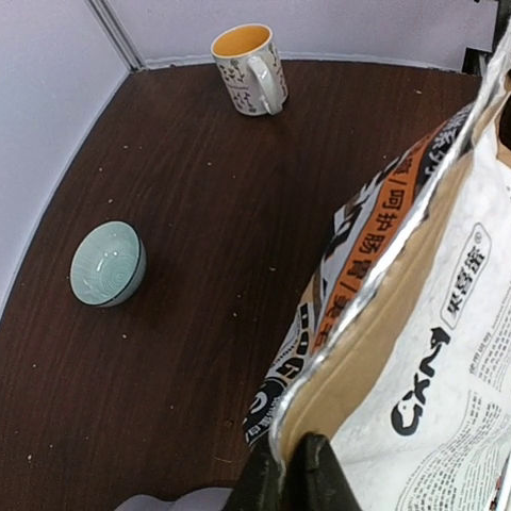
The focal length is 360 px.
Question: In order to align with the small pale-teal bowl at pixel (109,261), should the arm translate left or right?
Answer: left

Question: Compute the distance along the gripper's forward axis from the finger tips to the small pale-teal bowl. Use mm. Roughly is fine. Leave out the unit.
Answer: 330

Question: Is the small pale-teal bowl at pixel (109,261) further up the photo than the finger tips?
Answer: yes

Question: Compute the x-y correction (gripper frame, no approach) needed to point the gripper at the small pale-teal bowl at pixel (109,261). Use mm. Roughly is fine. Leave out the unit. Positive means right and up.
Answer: [-238, -84]

